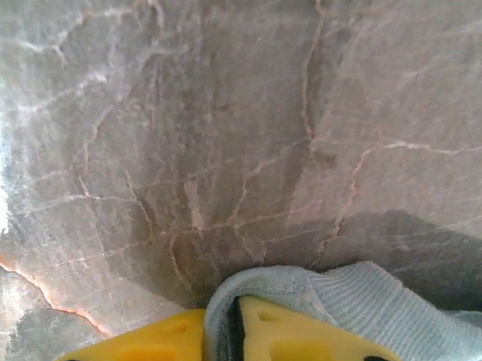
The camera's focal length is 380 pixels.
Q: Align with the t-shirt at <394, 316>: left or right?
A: Right
